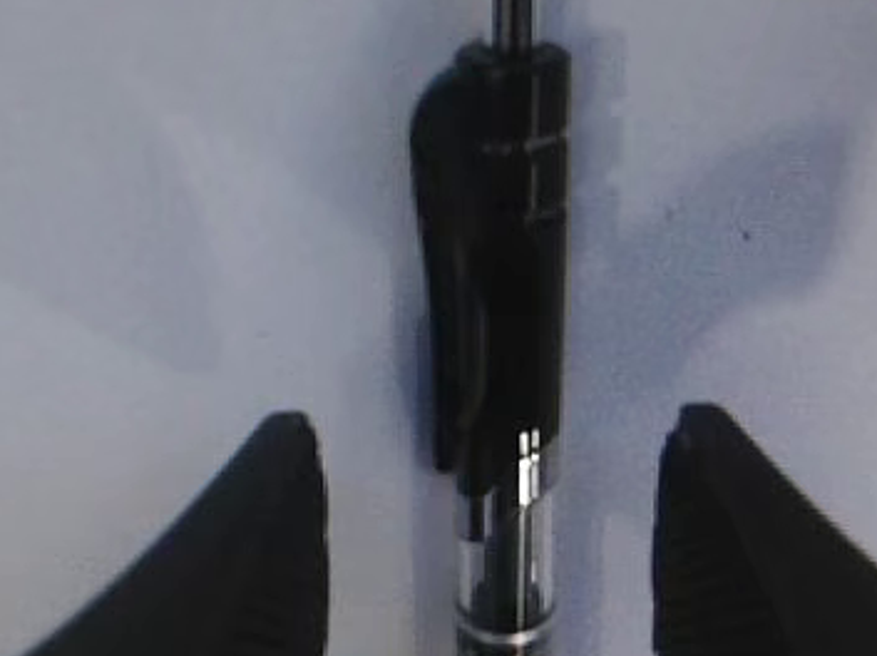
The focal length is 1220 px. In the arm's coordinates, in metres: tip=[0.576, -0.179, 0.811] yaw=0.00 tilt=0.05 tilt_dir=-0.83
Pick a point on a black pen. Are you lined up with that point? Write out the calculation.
Black pen: pixel (505, 239)
Spot straight below the gripper: (481, 401)
Offset right in the picture ≈ 0.003 m
Offset up in the picture ≈ 0.019 m
Picture right, in the arm's axes = (cos(yaw), sin(yaw)) = (cos(0.00), sin(0.00)) = (1.000, 0.000)
Picture up, in the arm's axes = (-sin(yaw), cos(yaw)) = (0.000, 1.000)
Move = offset right · picture right + offset up · picture up = 0.003 · (1.000, 0.000) + 0.019 · (0.000, 1.000) = (0.003, 0.019) m
Target = tip + move = (0.576, -0.179) + (0.003, 0.019) = (0.579, -0.160) m
Distance to move = √(0.003² + 0.019²) = 0.019 m
Lined up (within 0.02 m)? 0.019 < 0.02, so yes
